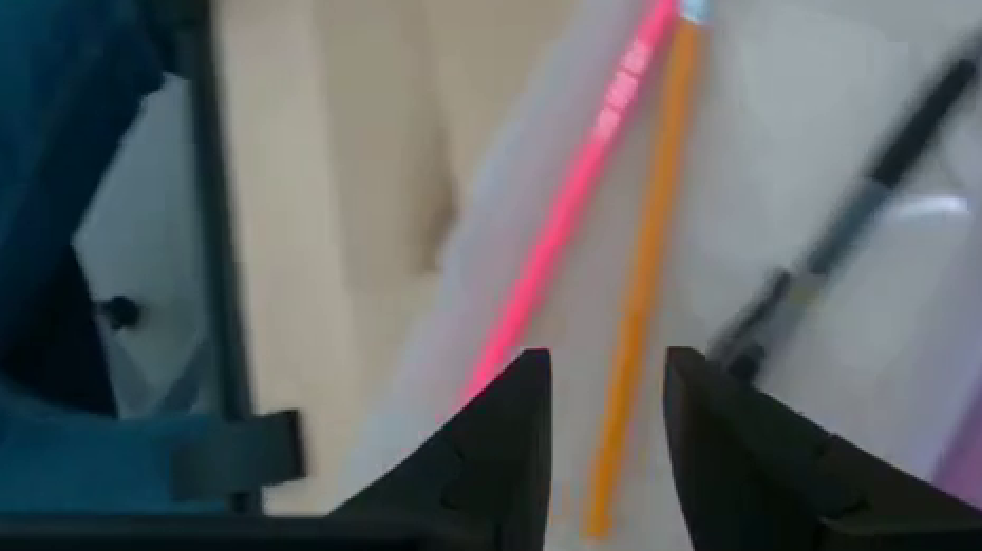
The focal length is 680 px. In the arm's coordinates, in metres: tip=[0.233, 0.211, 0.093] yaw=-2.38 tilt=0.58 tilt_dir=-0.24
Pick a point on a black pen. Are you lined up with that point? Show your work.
Black pen: at (769, 319)
Where the gripper would land: (684, 357)
Gap right in the image ≈ 0.024 m
Gap up in the image ≈ 0.011 m
Image right, in the arm's axes = (cos(yaw), sin(yaw)) = (cos(-2.38), sin(-2.38)) = (-0.724, -0.690)
Image up, in the arm's axes = (-sin(yaw), cos(yaw)) = (0.690, -0.724)
Move = gap right × image right + gap up × image up = 0.024 × (-0.724, -0.690) + 0.011 × (0.690, -0.724) = (-0.010, -0.025) m
Goal = tip + move = (0.233, 0.211) + (-0.010, -0.025) = (0.223, 0.186) m
Distance to move = √((-0.010)² + (-0.025)²) = 0.027 m
Lined up (within 0.02 m)? 0.027 ≥ 0.02, so no
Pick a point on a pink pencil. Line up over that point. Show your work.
Pink pencil: at (586, 169)
Where the gripper would land: (684, 357)
Gap right in the image ≈ -0.030 m
Gap up in the image ≈ 0.059 m
Image right, in the arm's axes = (cos(yaw), sin(yaw)) = (cos(-2.38), sin(-2.38)) = (-0.724, -0.690)
Image up, in the arm's axes = (-sin(yaw), cos(yaw)) = (0.690, -0.724)
Move = gap right × image right + gap up × image up = -0.030 × (-0.724, -0.690) + 0.059 × (0.690, -0.724) = (0.062, -0.022) m
Goal = tip + move = (0.233, 0.211) + (0.062, -0.022) = (0.295, 0.189) m
Distance to move = √(0.062² + (-0.022)²) = 0.066 m
Lined up to begin with (within 0.02 m)? 0.066 ≥ 0.02, so no
